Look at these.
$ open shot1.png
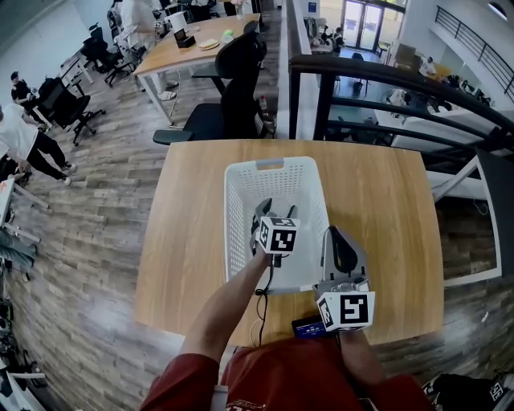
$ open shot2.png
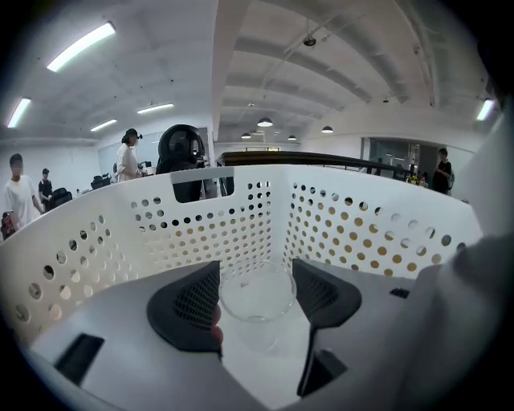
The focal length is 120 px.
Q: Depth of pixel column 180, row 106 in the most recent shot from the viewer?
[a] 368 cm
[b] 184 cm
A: a
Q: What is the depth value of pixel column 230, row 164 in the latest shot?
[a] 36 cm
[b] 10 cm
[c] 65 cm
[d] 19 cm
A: c
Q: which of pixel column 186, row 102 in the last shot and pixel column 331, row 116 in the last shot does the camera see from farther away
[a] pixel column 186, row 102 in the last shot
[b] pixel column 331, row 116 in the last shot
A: b
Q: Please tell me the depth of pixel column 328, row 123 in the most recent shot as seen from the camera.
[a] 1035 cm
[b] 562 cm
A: b
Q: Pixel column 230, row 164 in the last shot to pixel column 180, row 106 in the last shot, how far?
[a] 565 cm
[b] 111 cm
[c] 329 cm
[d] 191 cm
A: a
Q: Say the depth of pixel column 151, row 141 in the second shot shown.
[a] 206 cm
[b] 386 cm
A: b
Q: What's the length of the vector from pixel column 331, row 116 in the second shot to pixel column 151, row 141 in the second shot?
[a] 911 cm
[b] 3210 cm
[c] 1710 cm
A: a
